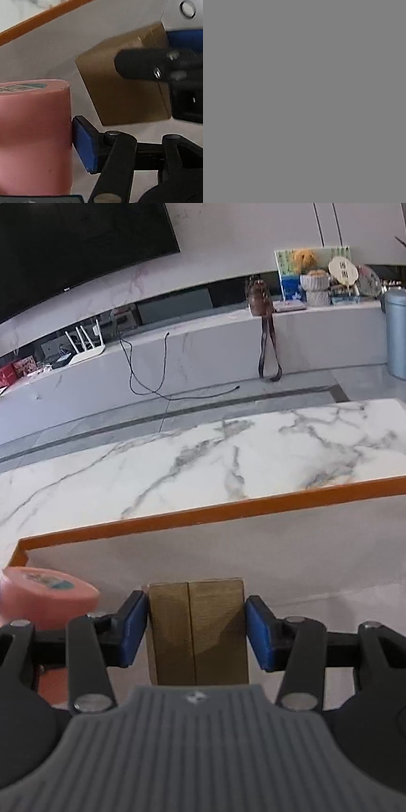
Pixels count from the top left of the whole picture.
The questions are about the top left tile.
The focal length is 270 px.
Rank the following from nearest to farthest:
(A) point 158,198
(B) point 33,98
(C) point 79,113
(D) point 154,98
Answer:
(A) point 158,198 < (B) point 33,98 < (D) point 154,98 < (C) point 79,113

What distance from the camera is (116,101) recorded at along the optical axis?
0.639 ft

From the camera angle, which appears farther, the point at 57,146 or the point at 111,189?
the point at 57,146

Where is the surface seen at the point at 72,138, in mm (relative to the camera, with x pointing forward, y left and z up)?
(141, 15, -20)

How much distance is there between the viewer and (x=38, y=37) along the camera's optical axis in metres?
0.210

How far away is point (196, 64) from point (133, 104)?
0.256ft

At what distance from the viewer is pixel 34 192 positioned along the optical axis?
0.431ft

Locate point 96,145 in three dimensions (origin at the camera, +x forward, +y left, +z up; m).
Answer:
(0.110, 0.001, -0.018)

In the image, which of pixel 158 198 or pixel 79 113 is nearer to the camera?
pixel 158 198

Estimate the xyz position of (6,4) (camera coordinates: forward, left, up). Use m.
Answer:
(0.348, 0.131, 0.136)

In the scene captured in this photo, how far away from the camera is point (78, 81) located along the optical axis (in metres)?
0.303

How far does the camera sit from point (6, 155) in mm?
125

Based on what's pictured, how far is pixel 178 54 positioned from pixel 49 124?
2.84 inches

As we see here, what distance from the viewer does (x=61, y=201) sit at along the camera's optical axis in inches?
2.61

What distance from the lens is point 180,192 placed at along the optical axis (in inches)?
2.80

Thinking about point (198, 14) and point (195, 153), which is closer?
point (195, 153)

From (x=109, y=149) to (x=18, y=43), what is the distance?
0.430ft

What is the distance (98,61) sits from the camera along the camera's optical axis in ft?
0.614

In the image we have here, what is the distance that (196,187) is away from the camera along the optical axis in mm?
73

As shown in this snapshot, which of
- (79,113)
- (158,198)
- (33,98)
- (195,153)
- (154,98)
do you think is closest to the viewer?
(158,198)

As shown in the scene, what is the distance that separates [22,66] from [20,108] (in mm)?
114

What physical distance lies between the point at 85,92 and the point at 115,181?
0.741ft

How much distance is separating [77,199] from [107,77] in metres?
0.128
